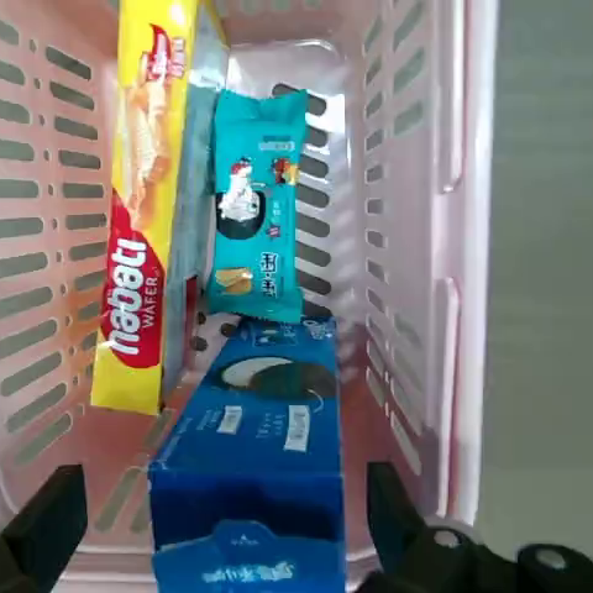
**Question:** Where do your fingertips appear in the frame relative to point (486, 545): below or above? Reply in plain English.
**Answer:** The fingertips appear above point (486, 545) in the frame.

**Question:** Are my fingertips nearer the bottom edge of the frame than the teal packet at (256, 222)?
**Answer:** Yes.

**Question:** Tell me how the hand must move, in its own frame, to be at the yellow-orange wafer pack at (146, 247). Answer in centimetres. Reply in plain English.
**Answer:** It's 4.1 centimeters left, 7.0 centimeters up and 6.4 centimeters forward.

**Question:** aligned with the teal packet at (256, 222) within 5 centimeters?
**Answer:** no

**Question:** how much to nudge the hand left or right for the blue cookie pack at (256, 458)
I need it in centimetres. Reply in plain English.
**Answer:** From here, 0.8 centimeters right.

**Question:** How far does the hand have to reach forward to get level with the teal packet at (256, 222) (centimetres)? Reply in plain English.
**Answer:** Close to 12.0 centimeters.

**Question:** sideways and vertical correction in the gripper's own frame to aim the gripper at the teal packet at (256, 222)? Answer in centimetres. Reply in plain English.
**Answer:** In the end effector's frame, pointing the fingers straight at the teal packet at (256, 222) calls for a shift of 0.7 centimeters right and 8.3 centimeters up.

